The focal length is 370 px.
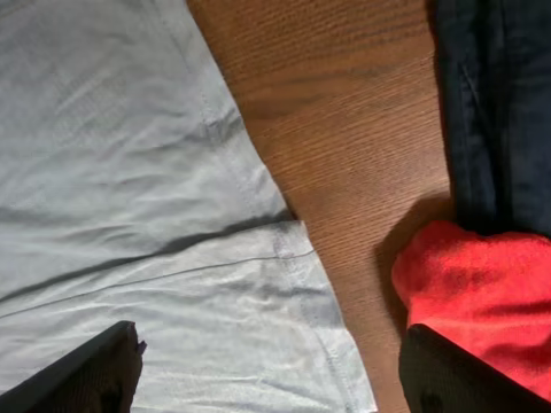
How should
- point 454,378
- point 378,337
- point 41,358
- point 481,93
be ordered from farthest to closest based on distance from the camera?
point 41,358 > point 378,337 > point 481,93 > point 454,378

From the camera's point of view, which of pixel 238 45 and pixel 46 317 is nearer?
pixel 238 45

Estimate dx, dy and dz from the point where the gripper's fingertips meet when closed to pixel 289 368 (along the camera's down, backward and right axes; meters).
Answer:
(0.077, -0.161, 0.011)

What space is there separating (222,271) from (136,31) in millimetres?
143

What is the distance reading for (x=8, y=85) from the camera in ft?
0.665

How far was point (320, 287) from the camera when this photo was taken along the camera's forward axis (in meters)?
0.233

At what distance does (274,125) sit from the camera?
0.202 m

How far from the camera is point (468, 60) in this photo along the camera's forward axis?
0.179 m

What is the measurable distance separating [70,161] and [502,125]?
23.1 cm

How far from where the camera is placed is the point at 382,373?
0.252 meters

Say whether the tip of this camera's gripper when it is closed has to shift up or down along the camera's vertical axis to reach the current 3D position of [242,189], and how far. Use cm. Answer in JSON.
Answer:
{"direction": "up", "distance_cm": 4.4}

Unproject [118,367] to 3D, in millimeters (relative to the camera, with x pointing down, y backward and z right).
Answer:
(36, -82, -35)

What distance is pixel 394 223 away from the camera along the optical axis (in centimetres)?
21.7

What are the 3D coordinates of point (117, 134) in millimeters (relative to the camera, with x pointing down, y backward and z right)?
(-40, -208, -89)

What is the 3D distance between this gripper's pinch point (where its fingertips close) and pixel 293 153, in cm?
12.9

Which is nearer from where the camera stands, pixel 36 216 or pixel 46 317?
pixel 36 216

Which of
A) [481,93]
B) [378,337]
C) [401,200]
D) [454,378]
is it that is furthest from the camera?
[378,337]

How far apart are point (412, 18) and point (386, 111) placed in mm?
45

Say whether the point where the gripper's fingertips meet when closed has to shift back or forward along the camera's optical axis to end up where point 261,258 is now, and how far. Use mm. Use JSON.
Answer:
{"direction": "forward", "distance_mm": 134}

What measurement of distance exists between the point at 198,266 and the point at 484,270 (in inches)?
6.33

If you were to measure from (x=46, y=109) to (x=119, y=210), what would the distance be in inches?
2.72

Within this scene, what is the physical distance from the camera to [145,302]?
0.244 meters

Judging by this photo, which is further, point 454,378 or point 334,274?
point 334,274

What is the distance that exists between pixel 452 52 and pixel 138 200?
0.186 m

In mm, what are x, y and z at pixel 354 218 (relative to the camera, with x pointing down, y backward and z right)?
(7, -217, 46)

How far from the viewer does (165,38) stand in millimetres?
191

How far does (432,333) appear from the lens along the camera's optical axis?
0.280ft
